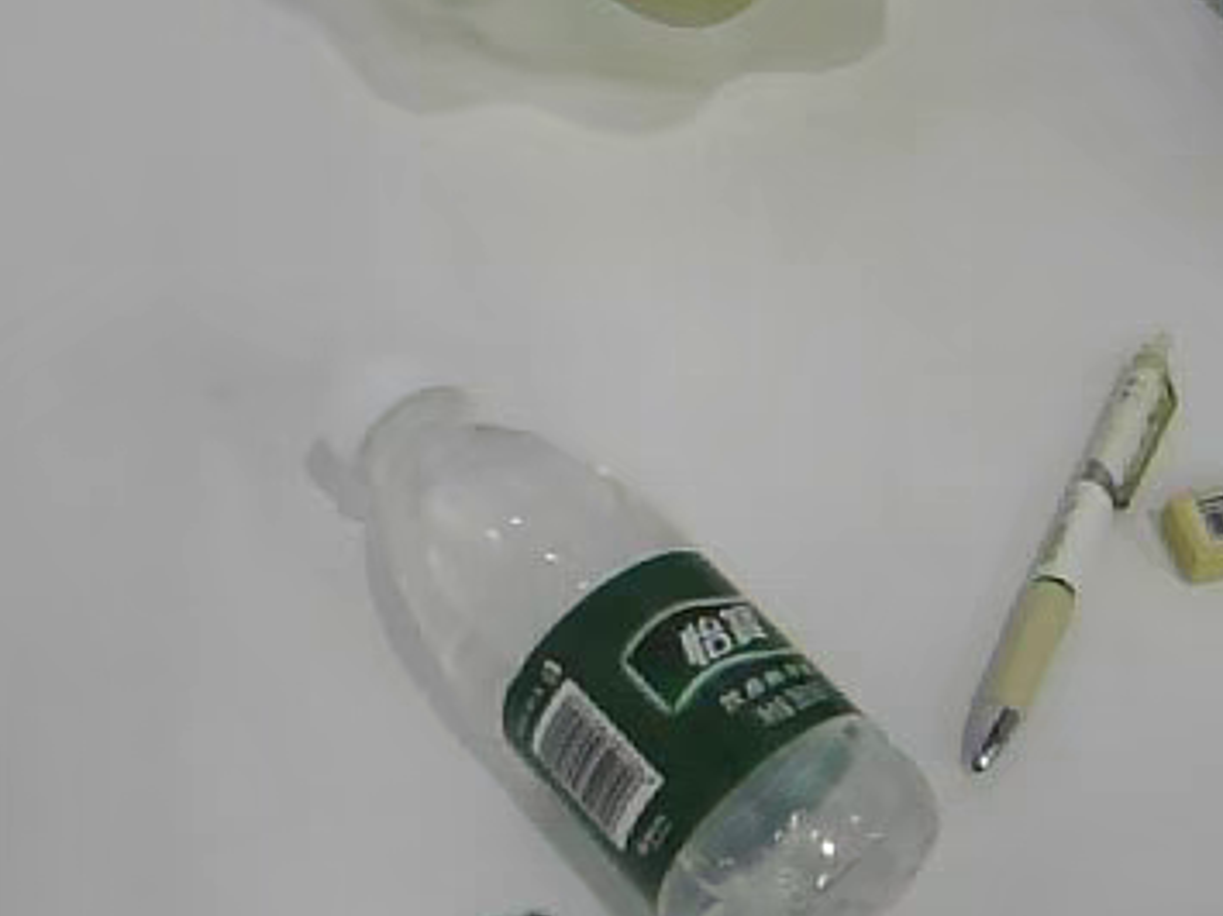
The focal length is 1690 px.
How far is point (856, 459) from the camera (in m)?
0.443
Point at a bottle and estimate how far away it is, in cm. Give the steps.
Location: (749, 804)
Opposite edges: (514, 749), (704, 559)
Size in the image = sqrt((704 - 514)**2 + (749 - 559)**2) = 269 px
True size ~ 5.6 cm
Distance from the camera = focal length * true size / size in the image = 1690 * 5.6 / 269 = 35.2 cm
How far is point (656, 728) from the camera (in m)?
0.334
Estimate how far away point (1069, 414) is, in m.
0.457
